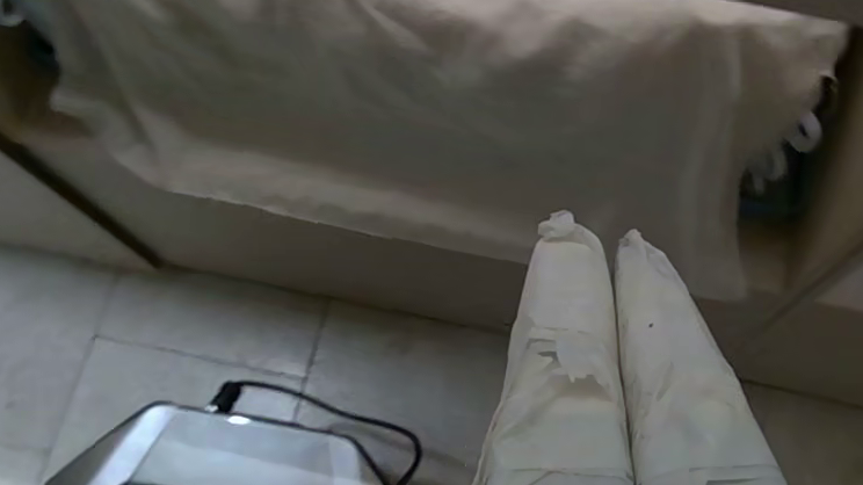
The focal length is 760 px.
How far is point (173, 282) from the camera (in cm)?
114.3
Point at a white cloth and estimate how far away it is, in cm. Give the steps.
Location: (347, 78)
Opposite edges: (50, 23), (756, 155)
Size in pixels = sqrt((756 - 50)^2 + (155 - 23)^2) = 718 px
Physical size ≈ 65.6 cm
Depth = focal length * physical size / size in pixels = 760 * 65.6 / 718 = 69.4 cm
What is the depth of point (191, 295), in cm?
114.0
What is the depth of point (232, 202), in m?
0.767
